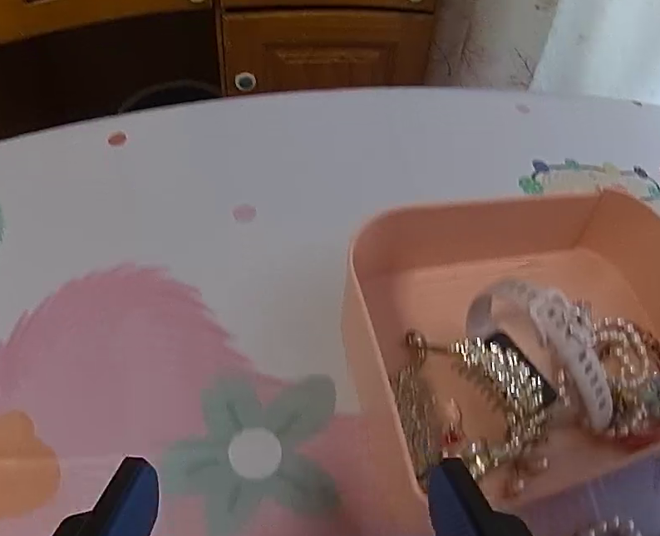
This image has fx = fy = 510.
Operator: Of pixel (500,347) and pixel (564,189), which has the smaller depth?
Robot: Pixel (500,347) is closest.
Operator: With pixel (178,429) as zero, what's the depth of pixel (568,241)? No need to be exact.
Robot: Estimated 7 cm.
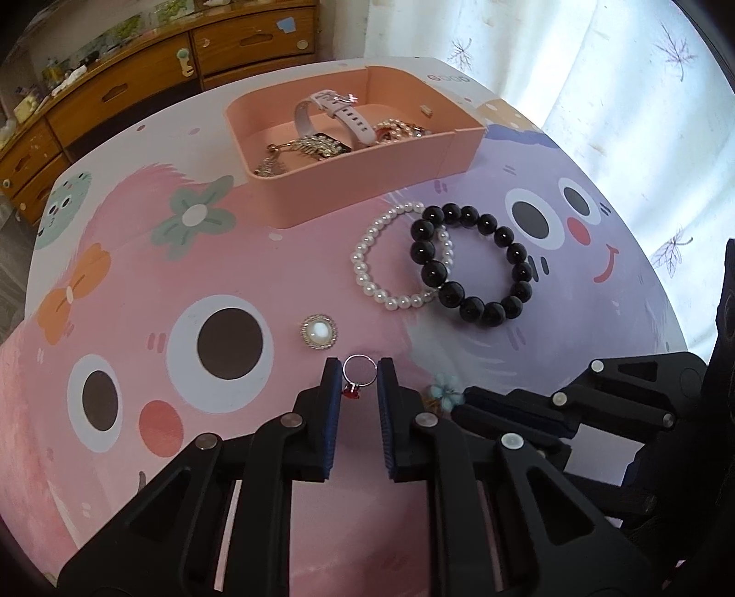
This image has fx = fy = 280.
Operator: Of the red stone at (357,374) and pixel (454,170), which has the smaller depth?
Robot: The red stone at (357,374) is closest.
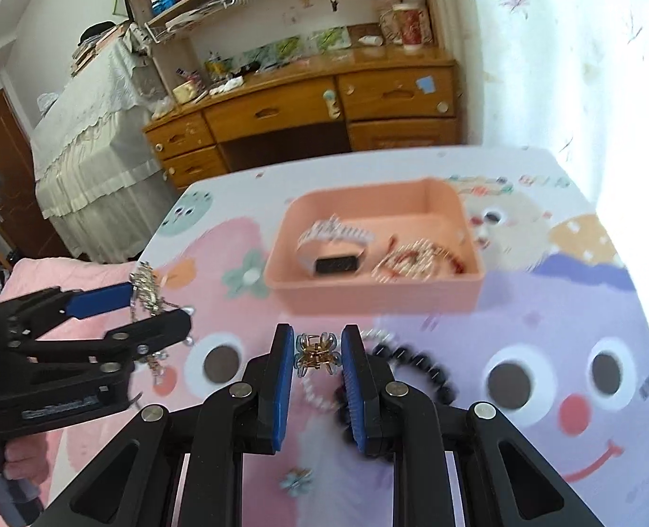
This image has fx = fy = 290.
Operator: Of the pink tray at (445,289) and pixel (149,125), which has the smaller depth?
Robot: The pink tray at (445,289) is closest.
